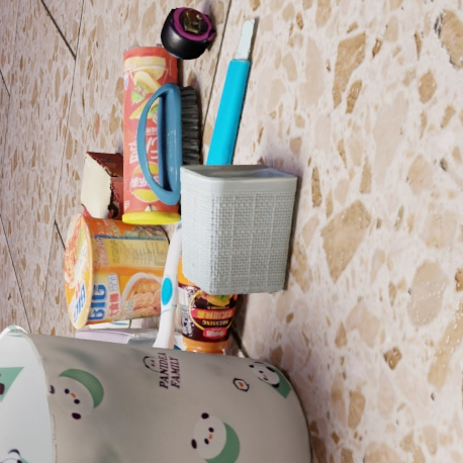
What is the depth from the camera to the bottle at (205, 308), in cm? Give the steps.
Edge pixels: (182, 262), (180, 343)
Physical span parallel to the image plane ≈ 8.4 cm
Span in the image = √((182 − 180)² + (343 − 262)²) = 81 px
Focal length ≈ 930 px
Depth = focal length × physical span / span in the image = 930 × 8.4 / 81 = 96.4 cm
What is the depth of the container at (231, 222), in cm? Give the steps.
Edge pixels: (239, 165), (239, 294)
Physical span parallel to the image plane ≈ 12.1 cm
Span in the image = 294 − 165 = 129 px
Depth = focal length × physical span / span in the image = 930 × 12.1 / 129 = 87.2 cm
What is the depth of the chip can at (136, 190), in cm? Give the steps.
Edge pixels: (148, 46), (149, 225)
Physical span parallel to the image plane ≈ 22.0 cm
Span in the image = √((149 − 148)² + (225 − 46)²) = 179 px
Depth = focal length × physical span / span in the image = 930 × 22.0 / 179 = 114.3 cm
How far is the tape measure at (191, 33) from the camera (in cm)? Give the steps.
Edge pixels: (160, 33), (216, 33)
Physical span parallel to the image plane ≈ 6.3 cm
Span in the image = 216 − 160 = 56 px
Depth = focal length × physical span / span in the image = 930 × 6.3 / 56 = 104.6 cm
